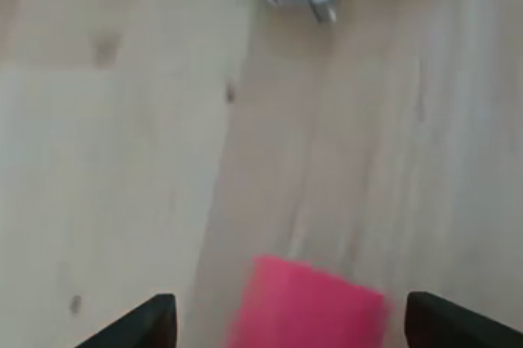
the pink-red plug block depth value:
12.4 centimeters.
pre-approach fingertip alignment for the pink-red plug block:
Right 0.6 centimeters; down 1.2 centimeters.
